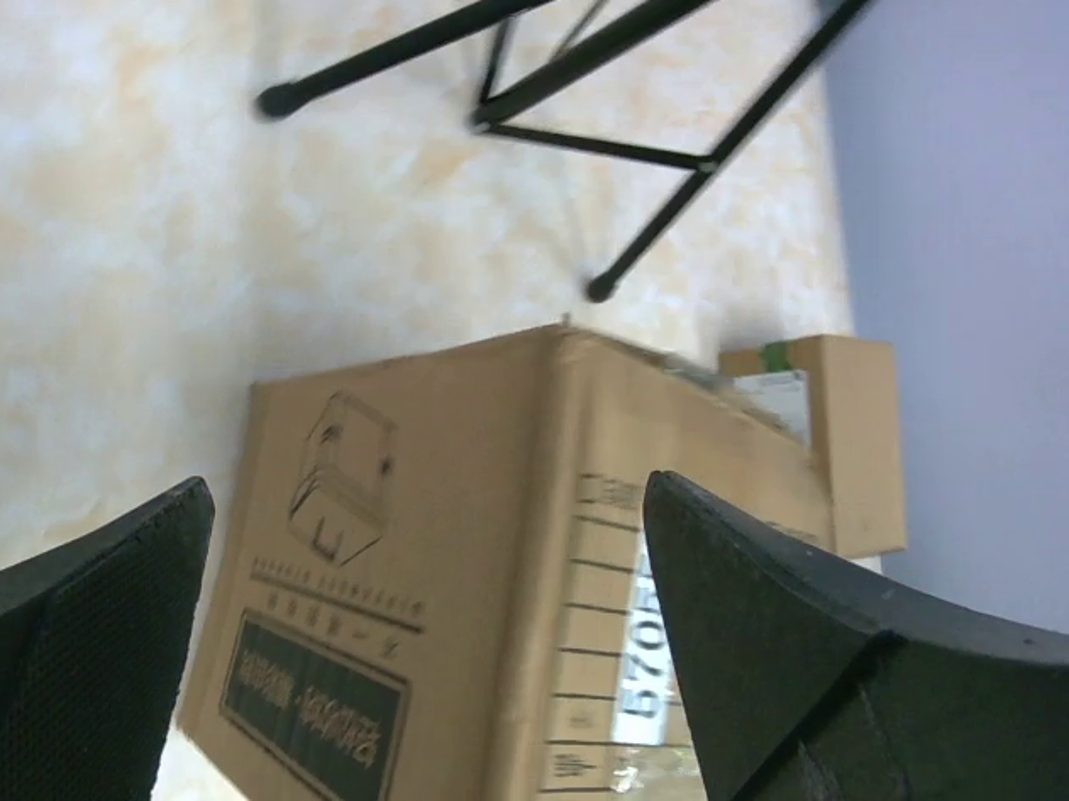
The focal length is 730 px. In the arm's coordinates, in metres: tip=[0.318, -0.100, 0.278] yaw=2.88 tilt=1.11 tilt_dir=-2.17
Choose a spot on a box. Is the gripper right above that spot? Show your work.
Box: at (432, 656)
Going straight down, the gripper lands at: (140, 490)
Error right in the picture ≈ 0.044 m
Error up in the picture ≈ -0.049 m
Picture right, in the arm's axes = (cos(yaw), sin(yaw)) = (cos(2.88), sin(2.88)) = (-0.966, 0.259)
Picture up, in the arm's axes = (-sin(yaw), cos(yaw)) = (-0.259, -0.966)
Move = error right × picture right + error up × picture up = 0.044 × (-0.966, 0.259) + (-0.049) × (-0.259, -0.966) = (-0.030, 0.059) m
New position = tip + move = (0.318, -0.100) + (-0.030, 0.059) = (0.288, -0.041) m
Distance to move = √((-0.030)² + 0.059²) = 0.066 m
Lined up (within 0.02 m)? 0.066 ≥ 0.02, so no
